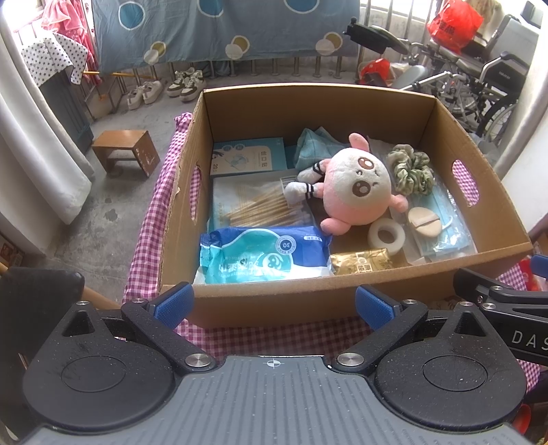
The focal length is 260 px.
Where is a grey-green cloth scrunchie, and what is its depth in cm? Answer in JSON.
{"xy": [413, 175], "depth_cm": 31.5}
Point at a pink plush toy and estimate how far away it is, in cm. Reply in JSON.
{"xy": [355, 190], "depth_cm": 27.3}
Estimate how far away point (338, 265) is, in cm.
26.4
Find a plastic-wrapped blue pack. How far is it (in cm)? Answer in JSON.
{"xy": [233, 254], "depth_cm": 26.6}
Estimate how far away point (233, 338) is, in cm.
25.0
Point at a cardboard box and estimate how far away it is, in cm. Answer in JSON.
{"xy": [394, 116], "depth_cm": 35.3}
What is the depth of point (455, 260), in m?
0.171
